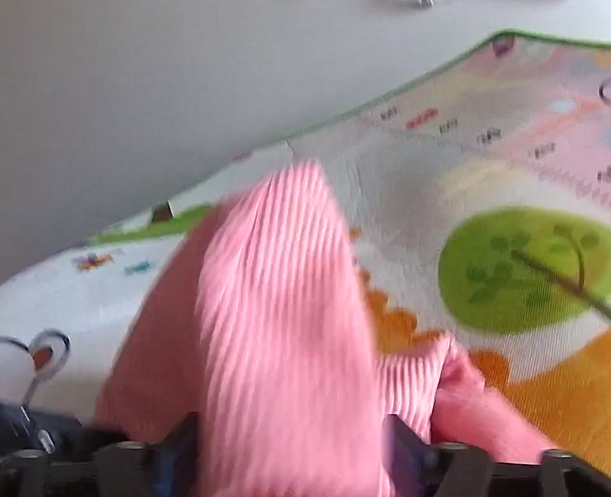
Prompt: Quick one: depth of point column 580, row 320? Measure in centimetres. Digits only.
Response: 23.1

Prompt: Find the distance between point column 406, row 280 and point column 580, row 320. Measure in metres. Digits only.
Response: 0.147

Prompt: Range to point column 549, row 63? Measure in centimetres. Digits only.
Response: 58.6

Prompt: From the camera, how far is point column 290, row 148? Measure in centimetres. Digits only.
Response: 88.0

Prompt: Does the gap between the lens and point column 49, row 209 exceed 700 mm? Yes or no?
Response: Yes

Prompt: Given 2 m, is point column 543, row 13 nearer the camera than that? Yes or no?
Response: Yes

